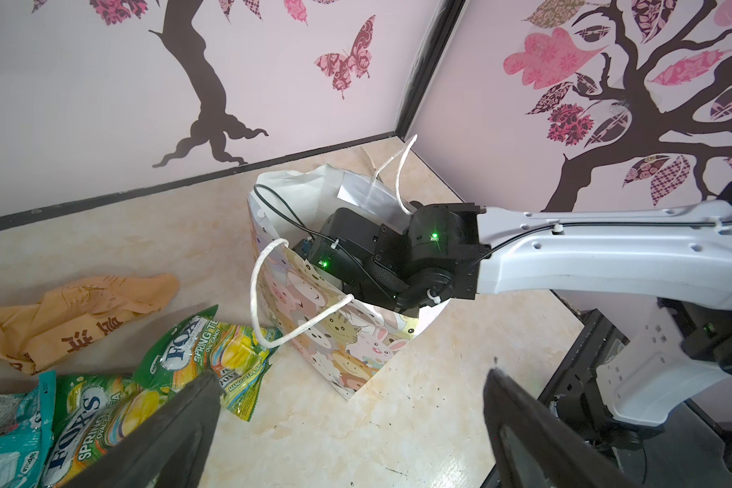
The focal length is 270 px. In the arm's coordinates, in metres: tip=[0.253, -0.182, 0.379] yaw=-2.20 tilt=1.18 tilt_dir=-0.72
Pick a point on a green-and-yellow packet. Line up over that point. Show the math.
Green-and-yellow packet: pixel (203, 355)
Spot straight below the gripper: (286, 458)
Gap right in the picture ~ -0.131 m
Gap up in the picture ~ 0.104 m
Picture right, in the arm's axes = (cos(yaw), sin(yaw)) = (cos(-2.20), sin(-2.20)) = (-0.589, -0.808)
Picture up, in the arm's axes = (-sin(yaw), cos(yaw)) = (0.808, -0.589)
Move = gap right * picture right + gap up * picture up = -0.131 * (-0.589, -0.808) + 0.104 * (0.808, -0.589) = (0.161, 0.045) m
New position = tip + move = (0.253, -0.182) + (0.161, 0.045) = (0.414, -0.137) m
Length of the move = sqrt(0.161**2 + 0.045**2) = 0.167 m
Already lined up (within 0.02 m)? 0.167 >= 0.02, so no
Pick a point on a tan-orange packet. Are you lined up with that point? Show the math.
Tan-orange packet: pixel (68, 312)
Spot straight below the gripper: (286, 458)
Gap right in the picture ~ -0.297 m
Gap up in the picture ~ 0.133 m
Picture right, in the arm's axes = (cos(yaw), sin(yaw)) = (cos(-2.20), sin(-2.20)) = (-0.589, -0.808)
Picture up, in the arm's axes = (-sin(yaw), cos(yaw)) = (0.808, -0.589)
Move = gap right * picture right + gap up * picture up = -0.297 * (-0.589, -0.808) + 0.133 * (0.808, -0.589) = (0.282, 0.162) m
New position = tip + move = (0.253, -0.182) + (0.282, 0.162) = (0.535, -0.020) m
Length of the move = sqrt(0.282**2 + 0.162**2) = 0.325 m
Lined up (within 0.02 m)? 0.325 >= 0.02, so no
